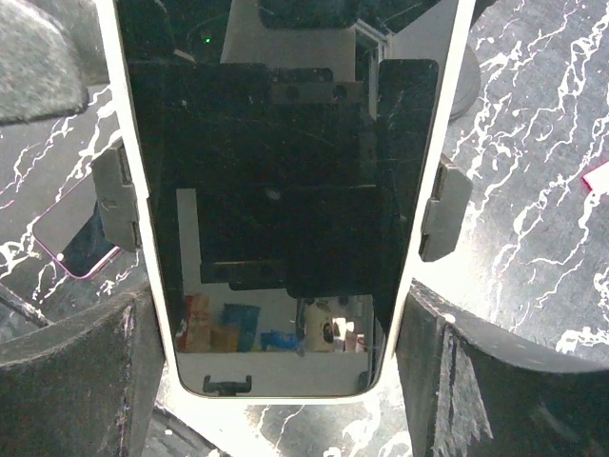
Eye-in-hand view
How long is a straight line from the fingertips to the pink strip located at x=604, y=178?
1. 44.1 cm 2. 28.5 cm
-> 1
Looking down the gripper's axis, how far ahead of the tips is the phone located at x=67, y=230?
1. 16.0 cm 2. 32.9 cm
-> 1
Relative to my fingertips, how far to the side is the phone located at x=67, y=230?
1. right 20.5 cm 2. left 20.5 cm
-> 2
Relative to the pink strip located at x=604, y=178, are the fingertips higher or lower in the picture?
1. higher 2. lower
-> 2
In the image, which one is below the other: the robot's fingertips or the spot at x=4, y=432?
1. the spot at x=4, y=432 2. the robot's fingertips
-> 1
